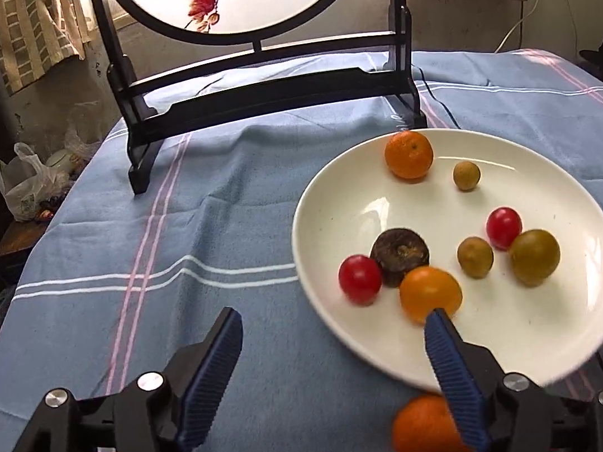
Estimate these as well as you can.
width across the red tomato located at (360,273) = 27 mm
point-to-point distance the red tomato located at (360,273)–the white plate located at (544,331) = 132 mm
depth reading for the white plate located at (544,331) = 191 mm
